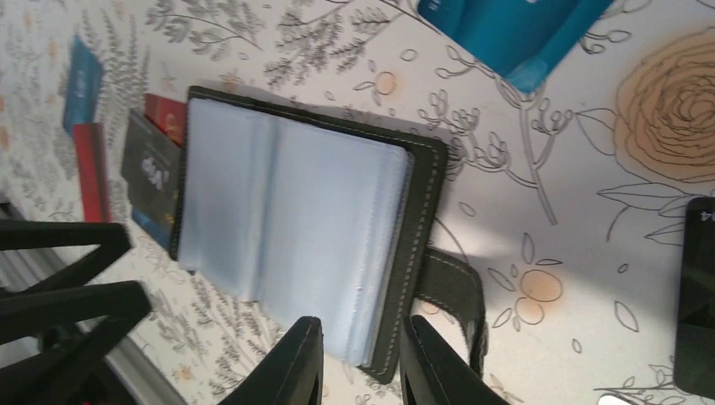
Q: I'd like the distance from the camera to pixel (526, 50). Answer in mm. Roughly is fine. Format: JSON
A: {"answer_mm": 114}
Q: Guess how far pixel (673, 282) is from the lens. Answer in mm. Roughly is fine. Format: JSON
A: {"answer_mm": 101}
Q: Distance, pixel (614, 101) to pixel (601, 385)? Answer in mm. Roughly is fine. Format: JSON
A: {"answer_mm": 88}
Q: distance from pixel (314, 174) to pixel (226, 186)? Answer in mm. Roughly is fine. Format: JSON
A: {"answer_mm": 56}
